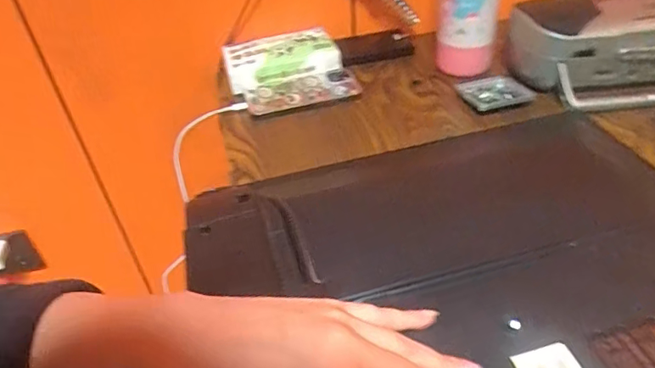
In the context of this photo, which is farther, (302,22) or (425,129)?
(302,22)

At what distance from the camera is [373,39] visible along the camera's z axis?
2.074 feet

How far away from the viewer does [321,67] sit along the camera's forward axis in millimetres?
590

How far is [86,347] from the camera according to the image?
24.8 cm

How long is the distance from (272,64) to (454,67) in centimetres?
21.1

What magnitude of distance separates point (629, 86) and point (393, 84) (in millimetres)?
252

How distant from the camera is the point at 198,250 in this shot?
36.3cm

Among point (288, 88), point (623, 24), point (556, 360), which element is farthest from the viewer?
point (288, 88)

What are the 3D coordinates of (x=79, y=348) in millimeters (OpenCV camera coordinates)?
(-124, 82, 249)

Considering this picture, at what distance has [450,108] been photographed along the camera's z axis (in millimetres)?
544

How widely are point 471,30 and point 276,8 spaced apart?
0.715 feet

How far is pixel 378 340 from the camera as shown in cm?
24.2

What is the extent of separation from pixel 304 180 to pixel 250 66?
0.20 meters

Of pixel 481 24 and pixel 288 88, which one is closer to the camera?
pixel 481 24

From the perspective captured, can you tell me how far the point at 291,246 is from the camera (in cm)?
38.6

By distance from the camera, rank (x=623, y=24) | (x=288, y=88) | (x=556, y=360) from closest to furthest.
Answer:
1. (x=556, y=360)
2. (x=623, y=24)
3. (x=288, y=88)

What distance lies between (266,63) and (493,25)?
0.851 ft

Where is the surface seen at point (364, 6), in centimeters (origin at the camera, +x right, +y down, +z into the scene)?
(4.4, -21.1, 59.0)

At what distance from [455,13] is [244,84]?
0.26m

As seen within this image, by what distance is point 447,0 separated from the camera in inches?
21.12

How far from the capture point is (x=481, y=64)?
57.0 cm

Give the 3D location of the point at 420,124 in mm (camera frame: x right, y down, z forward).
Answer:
(100, -64, 535)

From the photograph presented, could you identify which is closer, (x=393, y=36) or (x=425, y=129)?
(x=425, y=129)
